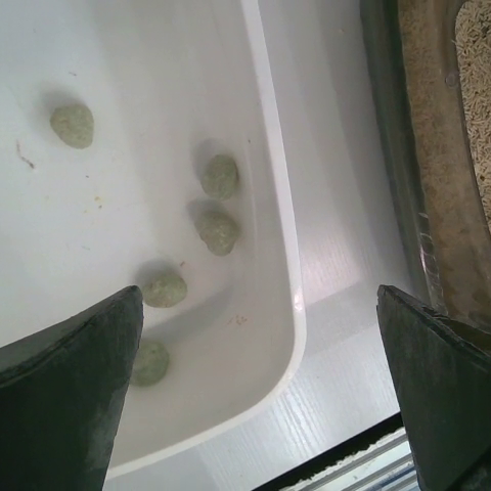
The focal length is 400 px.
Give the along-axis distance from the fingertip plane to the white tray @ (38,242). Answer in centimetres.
8.8
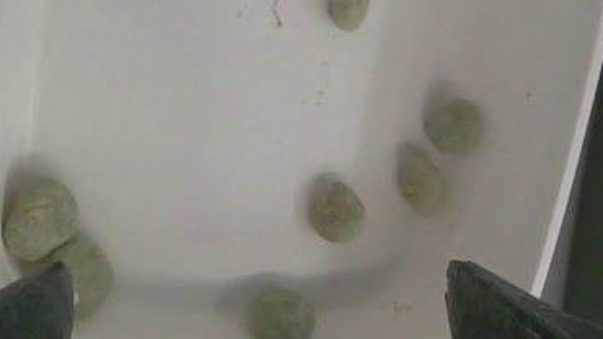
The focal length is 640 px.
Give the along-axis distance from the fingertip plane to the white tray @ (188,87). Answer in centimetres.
15.9
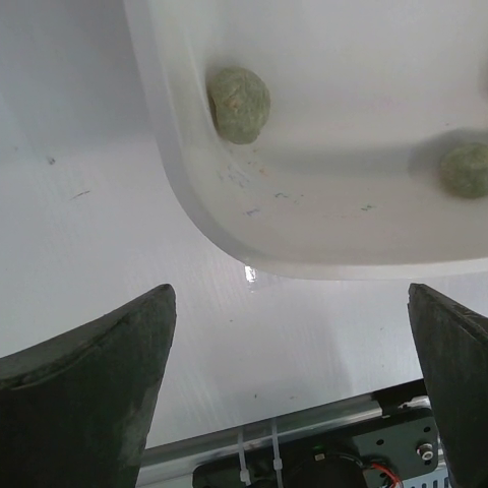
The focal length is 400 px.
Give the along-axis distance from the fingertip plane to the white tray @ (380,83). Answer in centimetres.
12.7
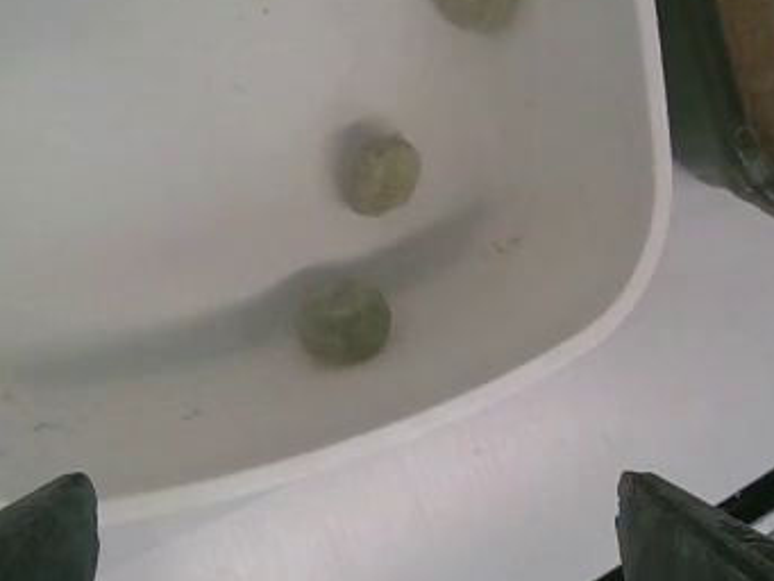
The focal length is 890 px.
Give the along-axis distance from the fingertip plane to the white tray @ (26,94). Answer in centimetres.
18.3
